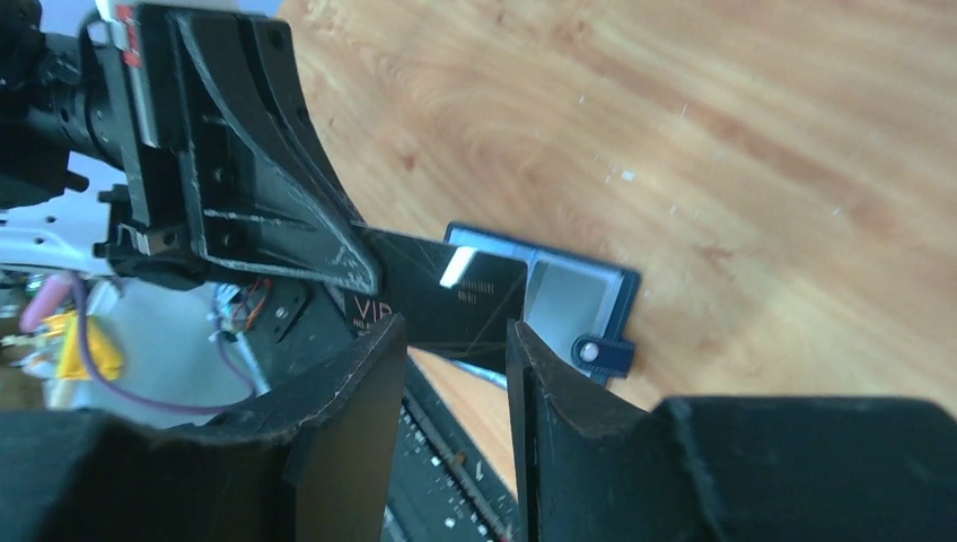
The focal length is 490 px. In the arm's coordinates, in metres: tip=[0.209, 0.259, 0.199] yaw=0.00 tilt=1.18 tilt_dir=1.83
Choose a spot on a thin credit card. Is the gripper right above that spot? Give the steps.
Thin credit card: at (453, 287)
Spot straight below the gripper: (618, 350)
Gap right in the picture ≈ -0.025 m
Gap up in the picture ≈ 0.021 m
Picture right, in the arm's axes = (cos(yaw), sin(yaw)) = (cos(0.00), sin(0.00)) = (1.000, 0.000)
Picture up, in the arm's axes = (-sin(yaw), cos(yaw)) = (0.000, 1.000)
Move = gap right × picture right + gap up × picture up = -0.025 × (1.000, 0.000) + 0.021 × (0.000, 1.000) = (-0.025, 0.021) m
Goal = tip + move = (0.209, 0.259) + (-0.025, 0.021) = (0.184, 0.280) m
Length of the move = √((-0.025)² + 0.021²) = 0.033 m
Lined up (within 0.02 m)? 0.033 ≥ 0.02, so no
